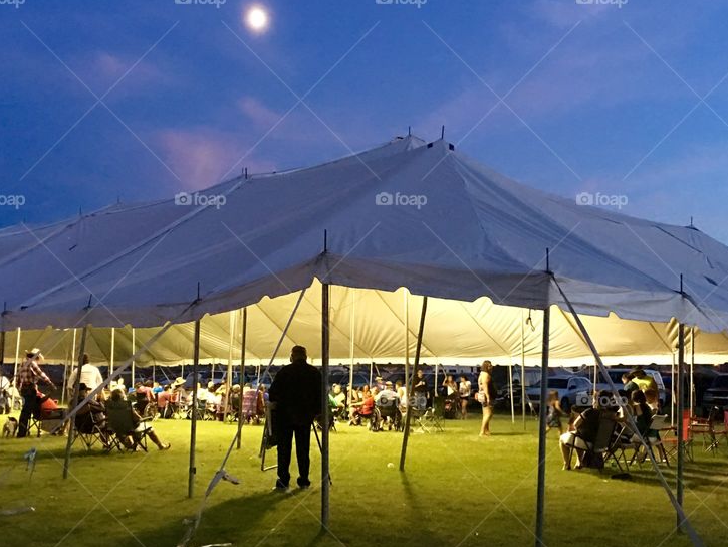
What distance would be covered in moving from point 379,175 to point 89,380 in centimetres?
775

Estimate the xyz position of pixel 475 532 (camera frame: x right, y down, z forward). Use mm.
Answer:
(901, 2087, 6518)

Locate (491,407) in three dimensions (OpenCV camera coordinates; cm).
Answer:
(241, 254, 1523)

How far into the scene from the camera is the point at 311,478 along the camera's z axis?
9411 millimetres

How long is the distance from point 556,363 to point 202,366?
53.8 ft

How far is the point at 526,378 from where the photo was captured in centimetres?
2956

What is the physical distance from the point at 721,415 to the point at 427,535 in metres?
16.4

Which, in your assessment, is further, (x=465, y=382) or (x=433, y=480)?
(x=465, y=382)

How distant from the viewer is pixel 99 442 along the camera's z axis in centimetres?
1343

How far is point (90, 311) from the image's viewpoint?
7.76m

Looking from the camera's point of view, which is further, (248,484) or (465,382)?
(465,382)

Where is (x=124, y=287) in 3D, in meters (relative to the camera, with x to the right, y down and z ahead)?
(-2.33, 0.13, 7.90)

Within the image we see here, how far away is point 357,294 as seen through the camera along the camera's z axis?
52.6 ft

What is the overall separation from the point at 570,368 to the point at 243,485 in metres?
32.7

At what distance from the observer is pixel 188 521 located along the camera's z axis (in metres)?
6.37

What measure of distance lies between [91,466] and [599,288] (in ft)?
23.2

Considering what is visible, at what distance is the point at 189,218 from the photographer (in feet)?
31.3

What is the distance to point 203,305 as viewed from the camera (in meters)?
6.93

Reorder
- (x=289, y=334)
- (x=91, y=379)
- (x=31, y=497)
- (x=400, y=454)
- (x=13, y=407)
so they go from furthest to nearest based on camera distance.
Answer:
1. (x=13, y=407)
2. (x=289, y=334)
3. (x=91, y=379)
4. (x=400, y=454)
5. (x=31, y=497)

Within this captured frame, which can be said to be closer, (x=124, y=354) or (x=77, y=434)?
(x=77, y=434)

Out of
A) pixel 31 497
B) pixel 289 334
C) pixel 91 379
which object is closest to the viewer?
pixel 31 497

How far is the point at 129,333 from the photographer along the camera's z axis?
2203 centimetres

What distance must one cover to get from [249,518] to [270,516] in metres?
0.19
